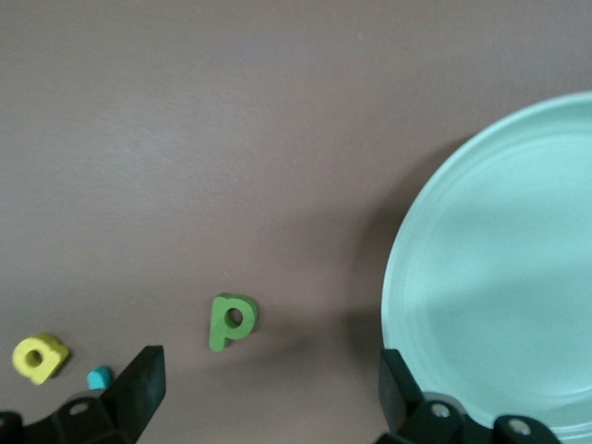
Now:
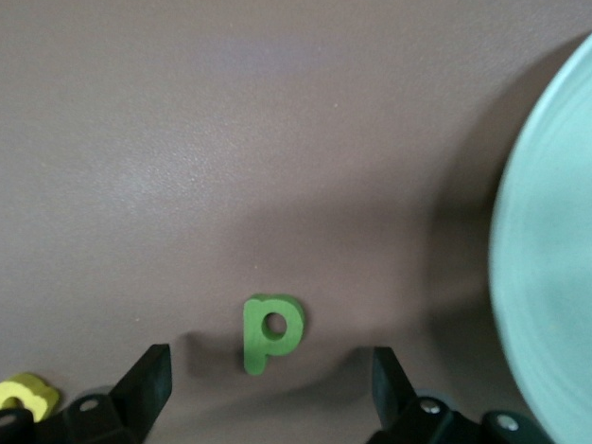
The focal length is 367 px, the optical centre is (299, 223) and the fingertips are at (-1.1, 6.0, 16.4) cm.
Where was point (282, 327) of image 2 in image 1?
[239, 319]
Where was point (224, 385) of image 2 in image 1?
[193, 357]
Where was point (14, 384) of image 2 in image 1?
[36, 341]
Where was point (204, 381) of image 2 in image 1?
[179, 352]
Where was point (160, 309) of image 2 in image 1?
[151, 296]
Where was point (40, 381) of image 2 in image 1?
[55, 340]
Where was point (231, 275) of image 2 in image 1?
[206, 277]
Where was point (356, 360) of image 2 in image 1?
[289, 347]
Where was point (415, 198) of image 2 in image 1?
[347, 233]
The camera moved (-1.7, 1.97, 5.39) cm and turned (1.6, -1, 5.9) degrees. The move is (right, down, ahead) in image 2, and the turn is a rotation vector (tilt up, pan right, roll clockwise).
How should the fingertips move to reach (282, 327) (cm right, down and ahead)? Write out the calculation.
In image 1: (239, 319)
Lens distortion: small
Without the rotation = (239, 319) rotated by (-1.6, 1, -5.9) degrees = (256, 335)
Disparity in x = 256 - 282 = -26 px
Pixels from centre = 256 - 299 = -43 px
Depth = (focal length × move right - pixels from centre × move ahead) / disparity = (367 × (-1.7) - (-43) × 5.39) / (-26) = (-623.9 - (-231.77)) / (-26) = -392.13 / (-26) = 15.1 cm
Right of the camera = (x - centre x) × depth / focal length = (282 - 299) × 15.1 / 367 = -0.7 cm
Down from the camera = (y - centre y) × depth / focal length = (327 - 223) × 15.1 / 367 = 4.3 cm
Offset = (right, down, depth) - fingertips = (-0.7, 4.3, 15.1) - (-1.1, 6.0, 16.4) = (0.4, -1.7, -1.3) cm
Between the fingers? no
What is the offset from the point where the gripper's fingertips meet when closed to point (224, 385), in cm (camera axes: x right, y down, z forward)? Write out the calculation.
In image 1: (193, 357)
Lens distortion: small
Without the rotation = (193, 357) rotated by (-1.6, 1, -5.9) degrees = (214, 378)
Disparity in x = 214 - 224 = -10 px
Pixels from centre = 214 - 299 = -85 px
Depth = (focal length × move right - pixels from centre × move ahead) / disparity = (367 × (-1.7) - (-85) × 5.39) / (-10) = (-623.9 - (-458.15)) / (-10) = -165.75 / (-10) = 16.6 cm
Right of the camera = (x - centre x) × depth / focal length = (224 - 299) × 16.6 / 367 = -3.4 cm
Down from the camera = (y - centre y) × depth / focal length = (385 - 223) × 16.6 / 367 = 7.3 cm
Offset = (right, down, depth) - fingertips = (-3.4, 7.3, 16.6) - (-1.1, 6.0, 16.4) = (-2.3, 1.3, 0.2) cm
Between the fingers? maybe
